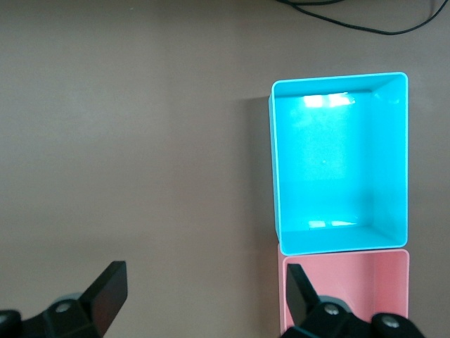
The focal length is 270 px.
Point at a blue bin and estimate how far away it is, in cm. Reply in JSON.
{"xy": [339, 127], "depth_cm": 58.8}
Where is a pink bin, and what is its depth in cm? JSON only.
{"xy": [369, 279], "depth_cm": 62.1}
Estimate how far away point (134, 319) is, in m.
0.64
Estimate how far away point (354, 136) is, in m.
0.59
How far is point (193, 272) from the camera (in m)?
0.62
